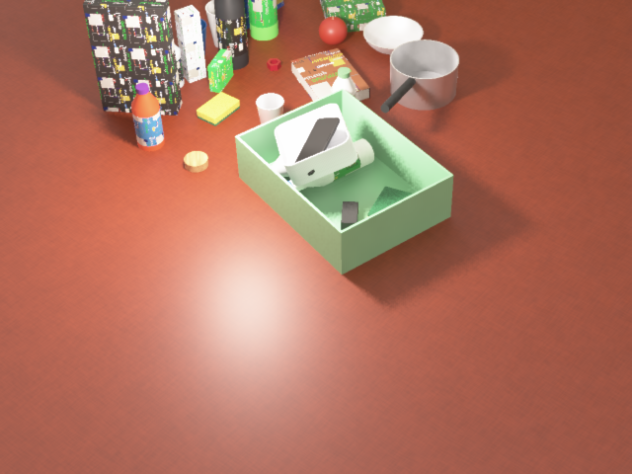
From the viewpoint of this photo, the box at (x=133, y=52) is 8.8 feet away.
By my estimate, the bin at (x=322, y=161) is 8.0 feet from the camera.
The direct distance between the box at (x=133, y=52) and pixel (x=584, y=421) works out to 4.4 feet.
